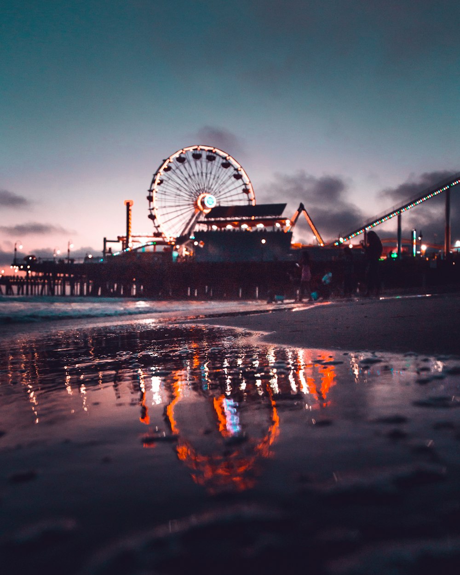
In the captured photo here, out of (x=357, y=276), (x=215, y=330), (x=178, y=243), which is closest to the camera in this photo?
(x=215, y=330)

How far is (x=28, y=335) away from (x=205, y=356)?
424 centimetres

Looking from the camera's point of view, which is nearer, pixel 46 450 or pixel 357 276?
pixel 46 450

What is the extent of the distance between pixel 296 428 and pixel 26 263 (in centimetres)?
6406

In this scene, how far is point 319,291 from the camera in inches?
803

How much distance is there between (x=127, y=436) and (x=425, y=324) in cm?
421

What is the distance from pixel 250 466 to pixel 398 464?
0.42 metres

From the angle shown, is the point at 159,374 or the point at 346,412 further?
the point at 159,374

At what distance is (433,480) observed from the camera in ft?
3.56

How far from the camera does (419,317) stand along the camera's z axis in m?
5.53

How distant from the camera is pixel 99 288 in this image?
50812 millimetres

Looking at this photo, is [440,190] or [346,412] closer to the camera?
[346,412]

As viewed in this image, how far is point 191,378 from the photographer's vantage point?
8.71ft

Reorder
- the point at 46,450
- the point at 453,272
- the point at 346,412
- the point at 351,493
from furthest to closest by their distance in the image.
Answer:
the point at 453,272 > the point at 346,412 > the point at 46,450 > the point at 351,493

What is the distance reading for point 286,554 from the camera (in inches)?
32.3

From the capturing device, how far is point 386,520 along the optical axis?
92cm

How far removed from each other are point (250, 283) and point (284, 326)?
34.0 meters

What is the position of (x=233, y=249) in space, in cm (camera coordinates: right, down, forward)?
(50, -488, 5372)

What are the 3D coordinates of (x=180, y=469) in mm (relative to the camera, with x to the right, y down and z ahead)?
(-144, 524, 1218)

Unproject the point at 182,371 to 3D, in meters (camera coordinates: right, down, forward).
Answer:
(-0.33, 0.58, 2.91)

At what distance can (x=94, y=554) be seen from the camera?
0.83 metres

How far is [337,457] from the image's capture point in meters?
1.27

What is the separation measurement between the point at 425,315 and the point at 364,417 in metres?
4.60
